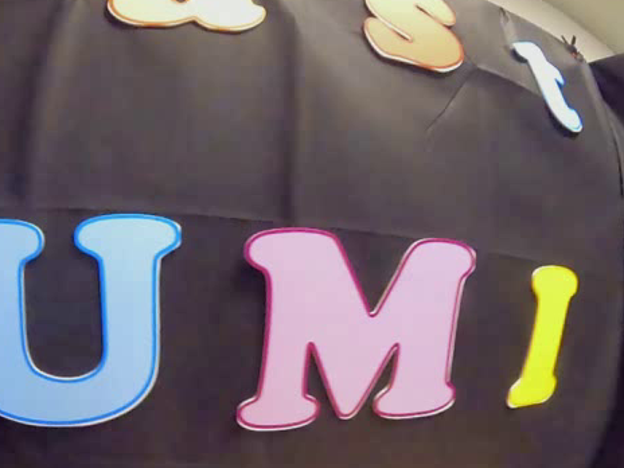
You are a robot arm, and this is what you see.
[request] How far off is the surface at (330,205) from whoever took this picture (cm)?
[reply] 61.9
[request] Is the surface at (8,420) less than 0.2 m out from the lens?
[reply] No.
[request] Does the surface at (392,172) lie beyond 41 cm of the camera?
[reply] Yes.
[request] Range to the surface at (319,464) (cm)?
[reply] 58.5
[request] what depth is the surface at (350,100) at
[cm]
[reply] 65.6
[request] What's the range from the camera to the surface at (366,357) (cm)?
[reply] 60.6
